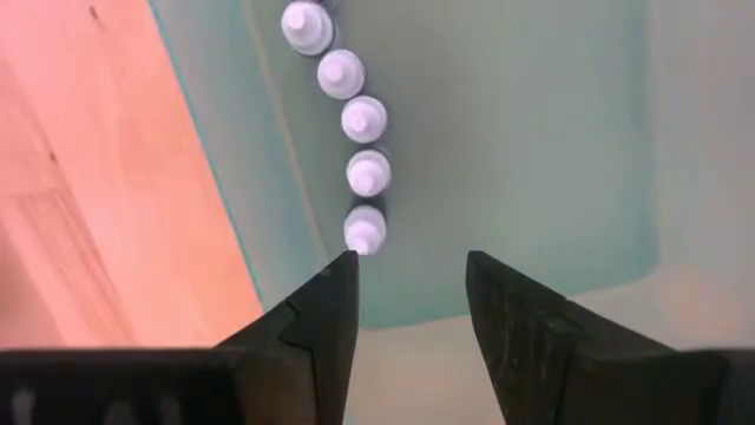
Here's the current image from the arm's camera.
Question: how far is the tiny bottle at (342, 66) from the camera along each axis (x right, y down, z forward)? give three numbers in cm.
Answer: [-1.1, -5.1, 13.5]

